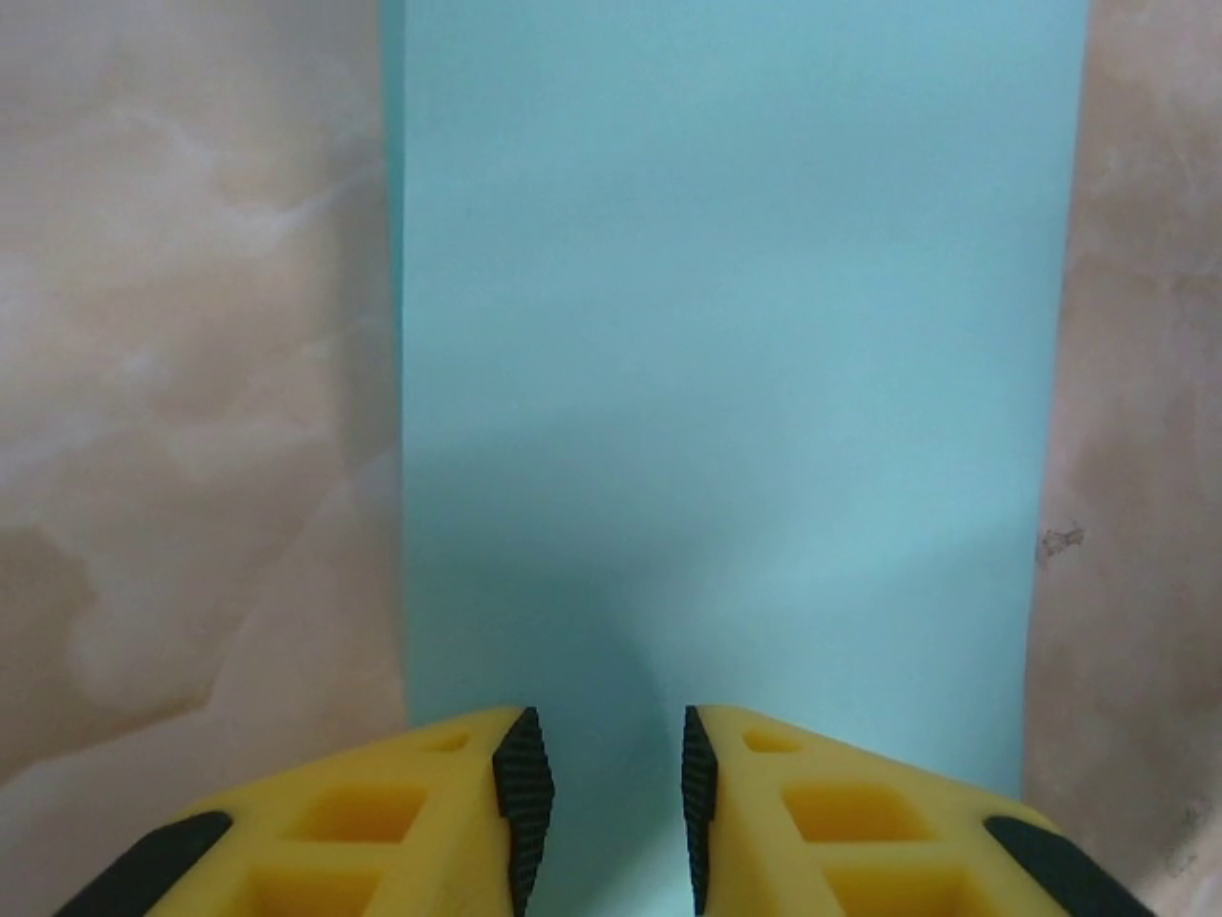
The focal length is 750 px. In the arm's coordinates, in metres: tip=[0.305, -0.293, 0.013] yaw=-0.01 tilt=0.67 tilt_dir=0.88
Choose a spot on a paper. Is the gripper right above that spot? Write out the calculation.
Paper: at (732, 247)
Where the gripper would land: (591, 730)
Gap right in the picture ≈ 0.019 m
Gap up in the picture ≈ 0.066 m
Picture right, in the arm's axes = (cos(yaw), sin(yaw)) = (cos(-0.01), sin(-0.01)) = (1.000, -0.010)
Picture up, in the arm's axes = (-sin(yaw), cos(yaw)) = (0.010, 1.000)
Move = gap right * picture right + gap up * picture up = 0.019 * (1.000, -0.010) + 0.066 * (0.010, 1.000) = (0.020, 0.066) m
Goal = tip + move = (0.305, -0.293) + (0.020, 0.066) = (0.325, -0.227) m
Length of the move = sqrt(0.020^2 + 0.066^2) = 0.069 m
Lined up (within 0.02 m)? 0.069 >= 0.02, so no
